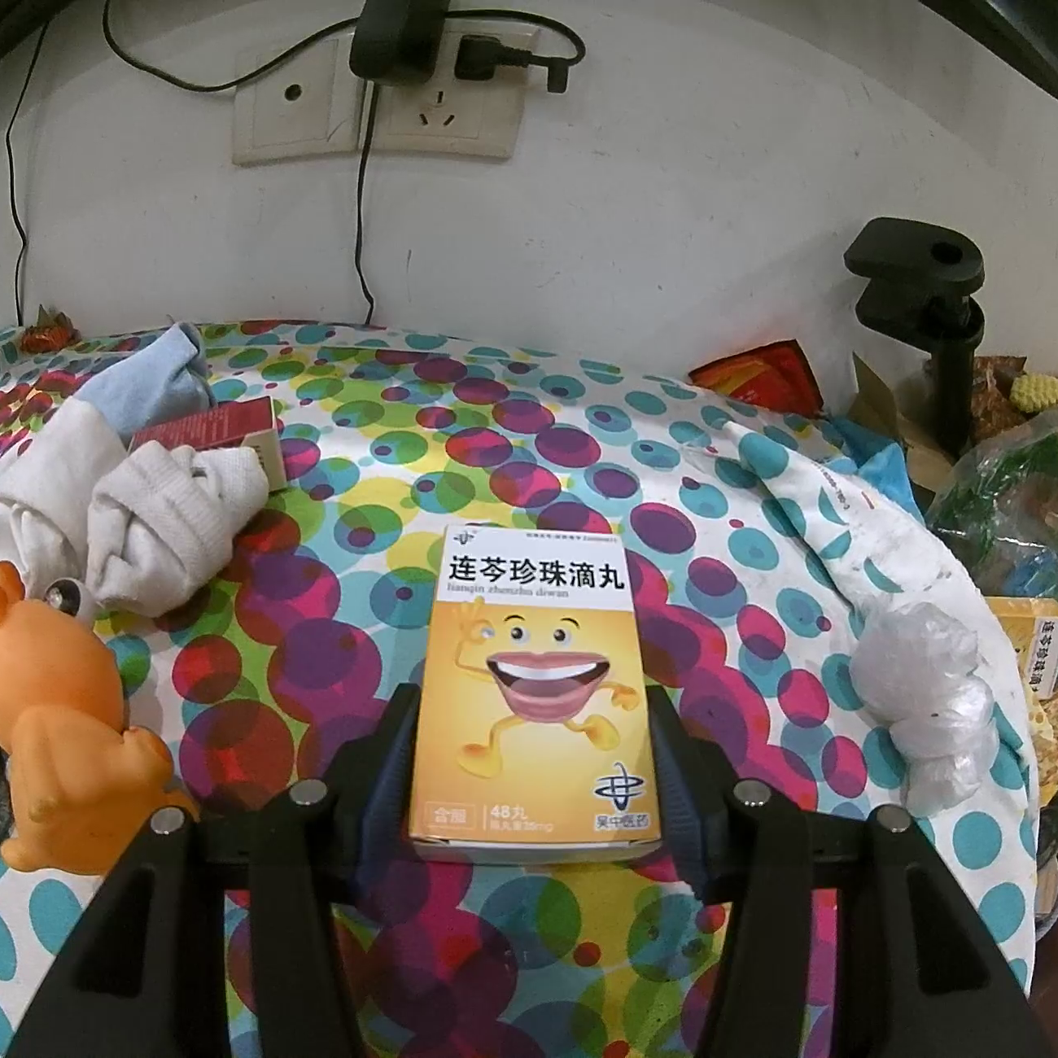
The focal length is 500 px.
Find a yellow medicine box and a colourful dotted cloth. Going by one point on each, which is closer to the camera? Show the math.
Yellow medicine box: at (538, 676), depth ≈ 11.2 cm
Colourful dotted cloth: at (538, 424), depth ≈ 23.3 cm
Depths: 11.2 < 23.3
Closer: yellow medicine box
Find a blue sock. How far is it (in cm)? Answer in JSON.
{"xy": [155, 383], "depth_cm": 15.5}
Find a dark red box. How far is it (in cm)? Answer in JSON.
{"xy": [212, 432], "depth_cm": 15.3}
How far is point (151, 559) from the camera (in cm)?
11.6
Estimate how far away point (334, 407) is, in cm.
22.0
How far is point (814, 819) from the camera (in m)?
0.071
